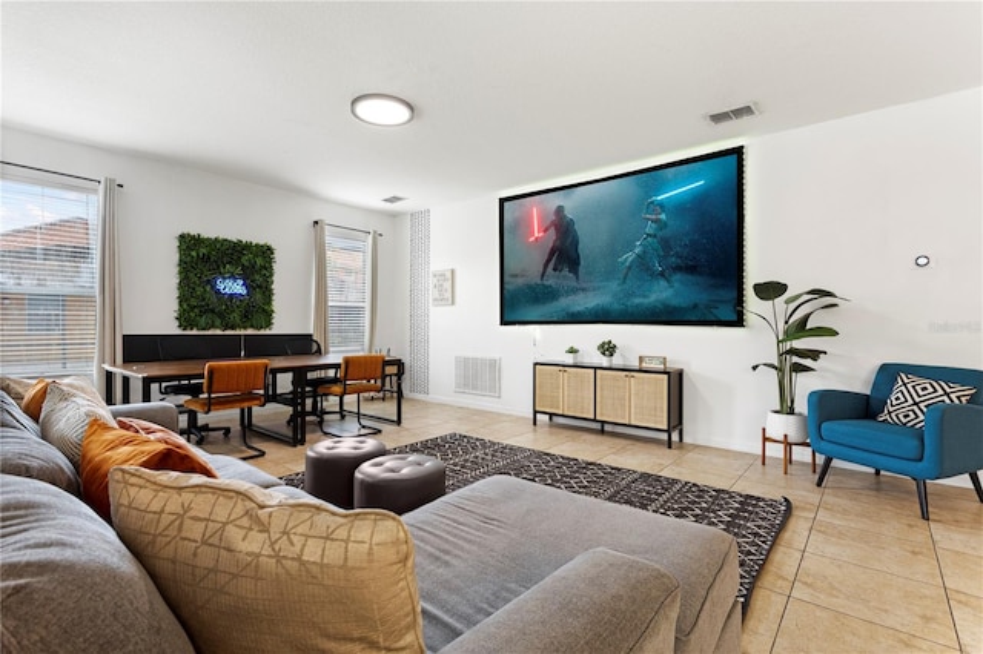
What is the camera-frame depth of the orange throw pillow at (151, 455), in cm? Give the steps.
Opposite edges: (78, 474), (217, 474)
Physical size across the view ≈ 31.8 cm
Size in the image = 217 - 78 = 139 px
Focal length ≈ 470 px
Distance from the camera = focal length * physical size / size in the image = 470 * 31.8 / 139 = 107.5 cm
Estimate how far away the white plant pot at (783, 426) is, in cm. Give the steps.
Opposite edges: (764, 427), (807, 427)
Physical size across the view ≈ 34.5 cm
Size in the image = 807 - 764 = 43 px
Distance from the camera = focal length * physical size / size in the image = 470 * 34.5 / 43 = 377.1 cm
